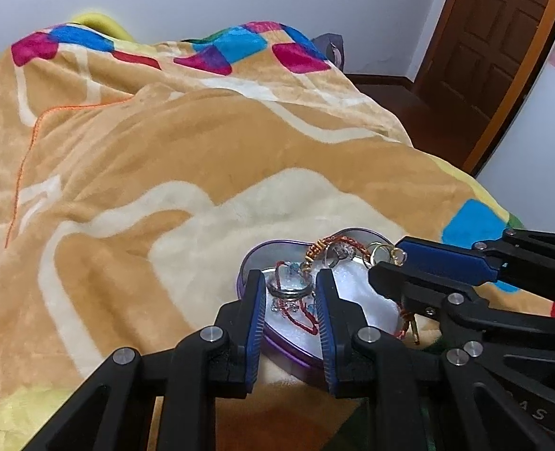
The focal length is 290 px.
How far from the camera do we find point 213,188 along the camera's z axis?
213mm

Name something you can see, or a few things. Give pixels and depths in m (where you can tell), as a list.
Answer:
- silver ring [286, 292]
- dark wooden door [504, 9]: 0.926 m
- purple heart-shaped tin [291, 352]: 0.131 m

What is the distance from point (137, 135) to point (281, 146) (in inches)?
4.93

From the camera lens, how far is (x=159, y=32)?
1007 mm

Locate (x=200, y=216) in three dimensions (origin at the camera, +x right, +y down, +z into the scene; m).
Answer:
(-0.054, -0.006, 0.203)

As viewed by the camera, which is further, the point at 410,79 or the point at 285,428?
the point at 410,79

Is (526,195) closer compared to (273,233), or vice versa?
(273,233)

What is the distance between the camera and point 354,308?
96 mm

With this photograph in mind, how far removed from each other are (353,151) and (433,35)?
1.996 metres

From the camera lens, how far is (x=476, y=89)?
1.362 m

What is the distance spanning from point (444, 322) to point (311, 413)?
0.286ft

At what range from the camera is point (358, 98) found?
1.746 ft

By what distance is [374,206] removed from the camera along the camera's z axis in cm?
23.4

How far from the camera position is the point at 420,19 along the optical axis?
1.443 meters

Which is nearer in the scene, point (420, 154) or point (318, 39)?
point (420, 154)

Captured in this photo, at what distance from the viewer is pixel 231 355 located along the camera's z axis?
3.05 inches

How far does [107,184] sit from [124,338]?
12.0 cm

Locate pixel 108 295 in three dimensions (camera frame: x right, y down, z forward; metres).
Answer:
(-0.101, 0.043, 0.150)
